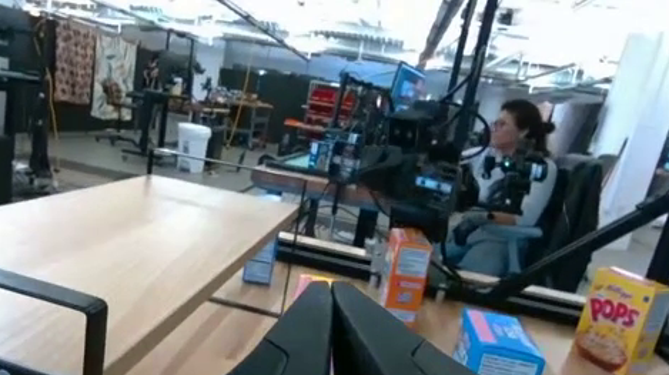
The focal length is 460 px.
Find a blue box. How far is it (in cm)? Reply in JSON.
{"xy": [497, 350], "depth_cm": 32.1}
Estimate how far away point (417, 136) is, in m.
0.600
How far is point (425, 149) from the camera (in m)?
0.608
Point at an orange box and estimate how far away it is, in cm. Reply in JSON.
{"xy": [405, 267], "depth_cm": 57.2}
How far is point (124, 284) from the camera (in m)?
0.261
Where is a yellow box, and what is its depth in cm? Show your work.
Position in the image: (629, 300)
Edges: (603, 368), (638, 277)
Size in the image = √((638 − 603)² + (368 − 277)²) = 97 px
True size ≈ 12.4 cm
Depth = focal length × true size / size in the image = 460 × 12.4 / 97 = 58.8 cm
